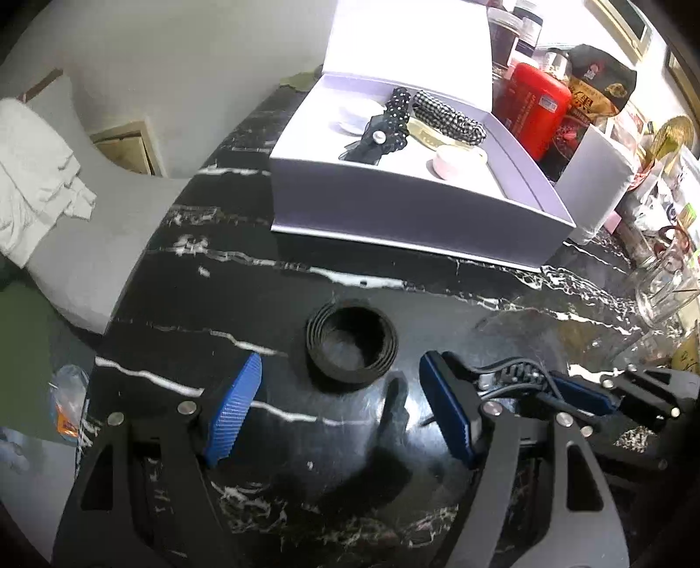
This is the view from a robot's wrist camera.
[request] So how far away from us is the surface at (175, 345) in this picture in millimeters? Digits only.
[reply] 129
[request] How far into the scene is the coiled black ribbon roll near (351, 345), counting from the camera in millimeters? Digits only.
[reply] 142
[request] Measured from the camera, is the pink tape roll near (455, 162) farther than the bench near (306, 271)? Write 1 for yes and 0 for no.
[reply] 1
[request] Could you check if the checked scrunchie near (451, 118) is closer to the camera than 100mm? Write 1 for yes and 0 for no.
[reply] 0
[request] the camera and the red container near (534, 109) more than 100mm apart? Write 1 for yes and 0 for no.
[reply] 1
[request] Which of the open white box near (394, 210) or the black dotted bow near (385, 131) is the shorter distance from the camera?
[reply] open white box
